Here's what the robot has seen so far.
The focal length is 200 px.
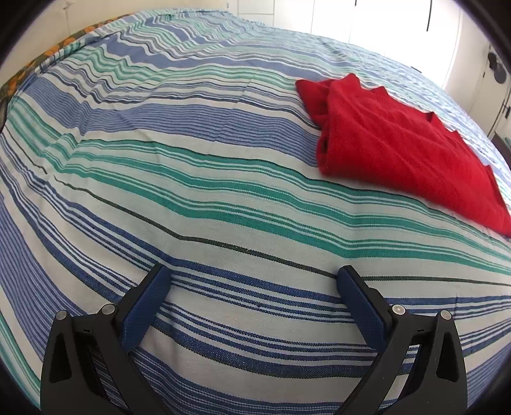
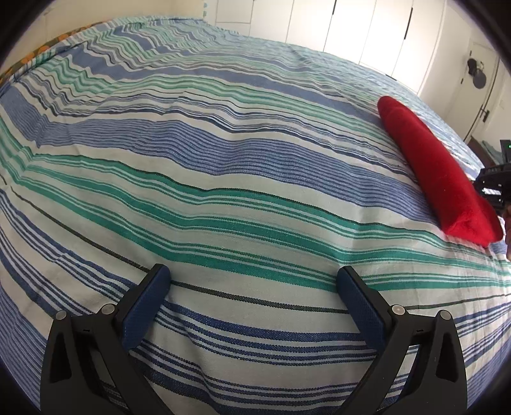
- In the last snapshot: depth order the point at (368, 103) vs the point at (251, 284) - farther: the point at (368, 103)
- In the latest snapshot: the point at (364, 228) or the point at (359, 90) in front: the point at (364, 228)
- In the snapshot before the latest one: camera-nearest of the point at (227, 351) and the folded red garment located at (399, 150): the point at (227, 351)
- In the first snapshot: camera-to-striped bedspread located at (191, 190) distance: 14.8 centimeters
